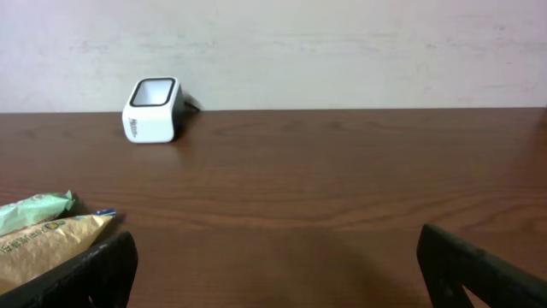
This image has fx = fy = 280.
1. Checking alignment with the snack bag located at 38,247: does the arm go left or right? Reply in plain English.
left
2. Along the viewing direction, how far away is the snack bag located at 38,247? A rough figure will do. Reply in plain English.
Roughly 0.25 m from the viewpoint.
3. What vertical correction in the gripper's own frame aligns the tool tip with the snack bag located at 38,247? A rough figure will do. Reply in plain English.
Move 0.11 m down.
